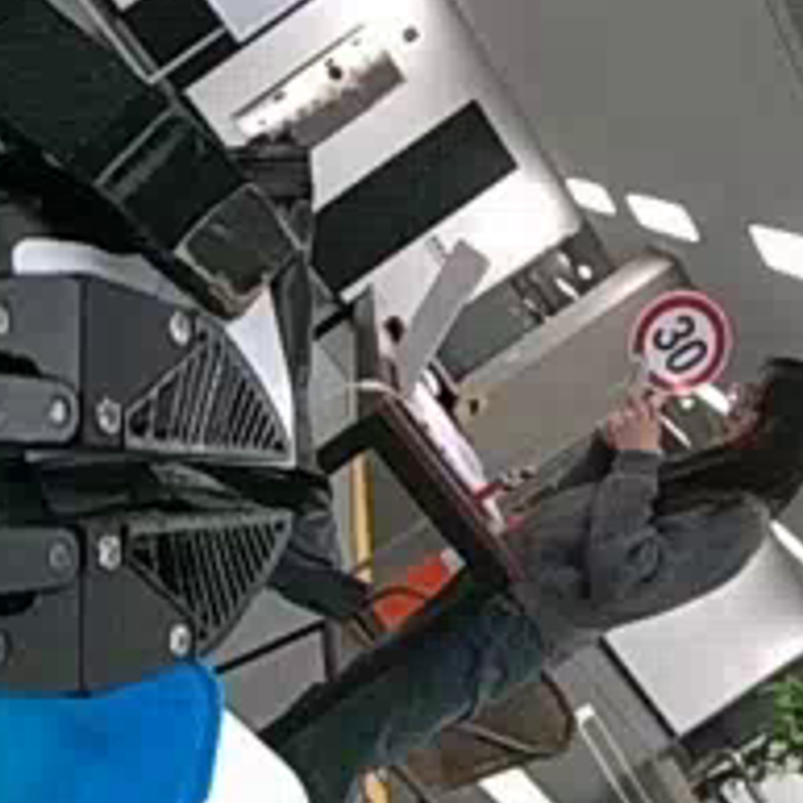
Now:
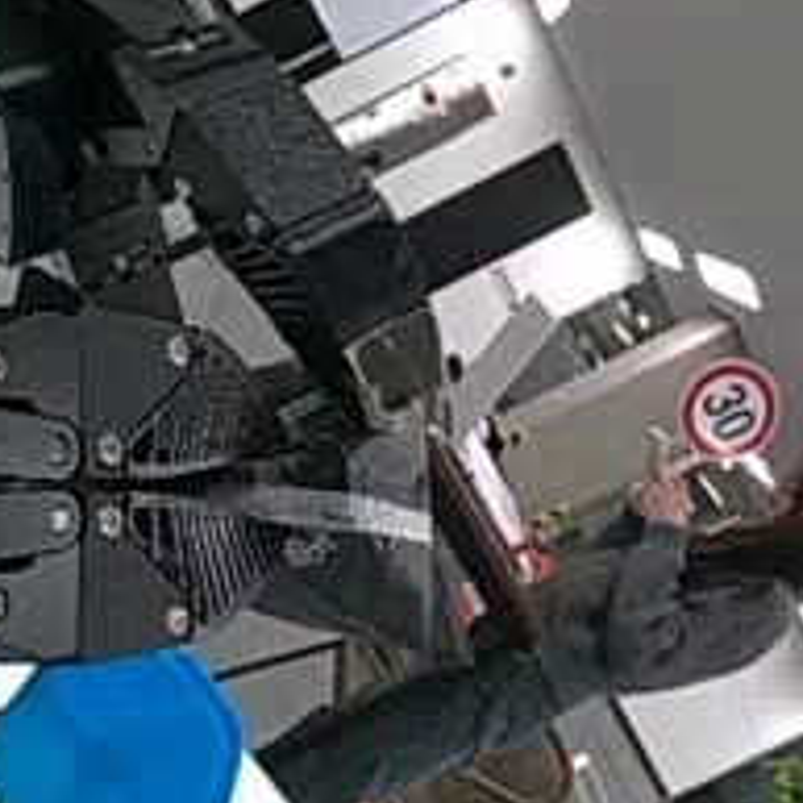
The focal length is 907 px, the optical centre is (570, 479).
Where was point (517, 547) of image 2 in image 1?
[482, 492]
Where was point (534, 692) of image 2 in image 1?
[523, 639]
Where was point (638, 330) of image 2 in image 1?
[581, 281]
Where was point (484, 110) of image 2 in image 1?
[393, 78]
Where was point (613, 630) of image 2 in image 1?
[593, 562]
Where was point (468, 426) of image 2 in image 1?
[414, 379]
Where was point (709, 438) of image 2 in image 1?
[664, 374]
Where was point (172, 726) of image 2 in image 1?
[145, 694]
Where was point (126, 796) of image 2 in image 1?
[108, 769]
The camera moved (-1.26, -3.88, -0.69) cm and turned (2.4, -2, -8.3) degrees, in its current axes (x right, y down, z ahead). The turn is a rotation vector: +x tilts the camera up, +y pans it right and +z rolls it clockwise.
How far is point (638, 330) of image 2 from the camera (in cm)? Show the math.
Match in image 1: (581, 281)
Lens distortion: small
Corrected for the turn = (581, 281) rotated by (-2.4, 2, 8.3) degrees = (638, 326)
Disparity in y = 326 - 330 = -4 px, too small to triangulate
Depth by eye ≈ 756.3 cm
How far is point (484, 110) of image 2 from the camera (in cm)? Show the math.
Match in image 1: (393, 78)
Lens distortion: small
Corrected for the turn = (393, 78) rotated by (-2.4, 2, 8.3) degrees = (484, 106)
Disparity in y = 106 - 110 = -4 px, too small to triangulate
Depth by eye ≈ 700.4 cm
